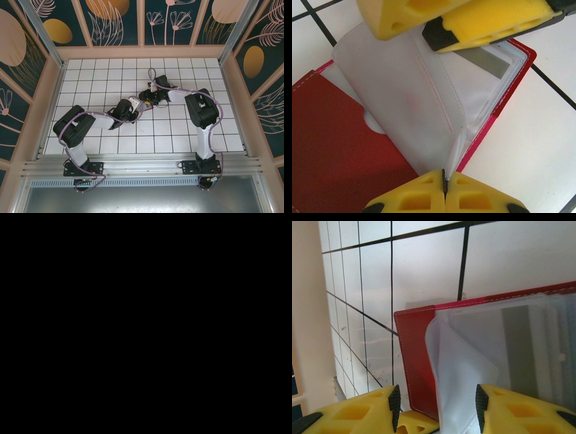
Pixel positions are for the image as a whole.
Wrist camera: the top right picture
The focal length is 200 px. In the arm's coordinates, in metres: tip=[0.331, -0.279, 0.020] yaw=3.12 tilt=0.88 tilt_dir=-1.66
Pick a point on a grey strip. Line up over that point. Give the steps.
Grey strip: pixel (486, 61)
Going straight down, the gripper lands at: (444, 183)
Gap right in the picture ≈ 0.027 m
Gap up in the picture ≈ 0.076 m
Picture right, in the arm's axes = (cos(yaw), sin(yaw)) = (cos(3.12), sin(3.12)) = (-1.000, 0.022)
Picture up, in the arm's axes = (-sin(yaw), cos(yaw)) = (-0.022, -1.000)
Move = gap right × picture right + gap up × picture up = 0.027 × (-1.000, 0.022) + 0.076 × (-0.022, -1.000) = (-0.029, -0.075) m
Target = tip + move = (0.331, -0.279) + (-0.029, -0.075) = (0.302, -0.354) m
Distance to move = √((-0.029)² + (-0.075)²) = 0.080 m
Lined up already (within 0.02 m)? 0.080 ≥ 0.02, so no
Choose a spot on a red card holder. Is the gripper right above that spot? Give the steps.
Red card holder: pixel (328, 138)
Going straight down, the gripper lands at: (444, 183)
Gap right in the picture ≈ -0.062 m
Gap up in the picture ≈ 0.022 m
Picture right, in the arm's axes = (cos(yaw), sin(yaw)) = (cos(3.12), sin(3.12)) = (-1.000, 0.022)
Picture up, in the arm's axes = (-sin(yaw), cos(yaw)) = (-0.022, -1.000)
Move = gap right × picture right + gap up × picture up = -0.062 × (-1.000, 0.022) + 0.022 × (-0.022, -1.000) = (0.062, -0.023) m
Target = tip + move = (0.331, -0.279) + (0.062, -0.023) = (0.393, -0.302) m
Distance to move = √(0.062² + (-0.023)²) = 0.066 m
Lined up (within 0.02 m)? 0.066 ≥ 0.02, so no
